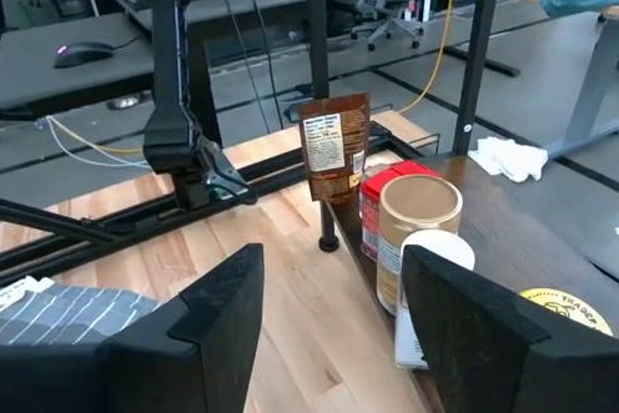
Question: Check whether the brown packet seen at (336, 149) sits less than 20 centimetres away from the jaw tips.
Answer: no

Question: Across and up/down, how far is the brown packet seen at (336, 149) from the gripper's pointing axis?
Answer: 2.9 centimetres to the right; 5.4 centimetres down

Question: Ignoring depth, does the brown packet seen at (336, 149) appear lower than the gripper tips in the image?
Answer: no

